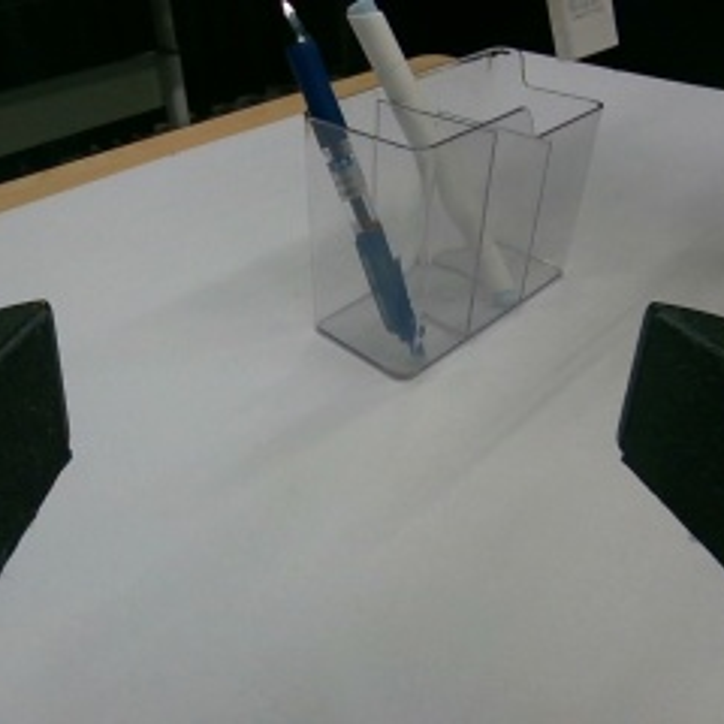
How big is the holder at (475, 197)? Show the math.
Physical span ≈ 12.5 cm
Edge pixels: (449, 66), (462, 338)
Apparent span = sqrt((462 - 449)^2 + (338 - 66)^2) = 272 px
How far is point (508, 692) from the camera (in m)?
0.179
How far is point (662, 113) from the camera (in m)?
0.510
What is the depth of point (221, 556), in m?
0.219
